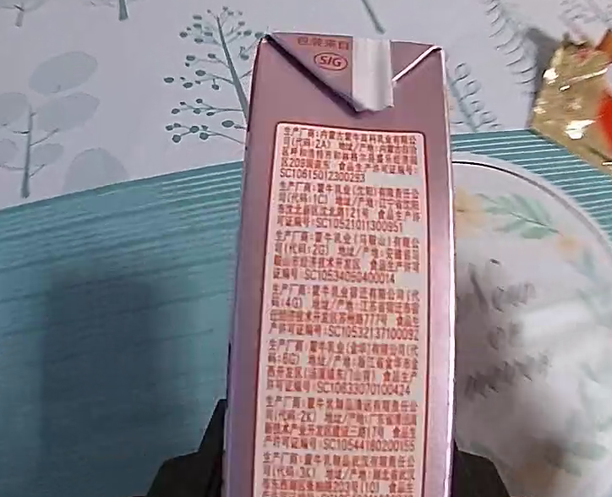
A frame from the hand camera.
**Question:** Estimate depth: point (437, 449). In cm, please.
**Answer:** 8.1 cm

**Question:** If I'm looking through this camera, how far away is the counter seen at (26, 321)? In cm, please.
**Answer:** 22.0 cm

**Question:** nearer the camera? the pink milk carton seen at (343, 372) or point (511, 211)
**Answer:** the pink milk carton seen at (343, 372)

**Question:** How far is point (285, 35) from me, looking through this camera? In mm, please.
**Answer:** 102 mm

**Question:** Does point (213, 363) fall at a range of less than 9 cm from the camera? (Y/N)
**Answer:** N

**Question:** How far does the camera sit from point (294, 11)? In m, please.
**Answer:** 0.320 m

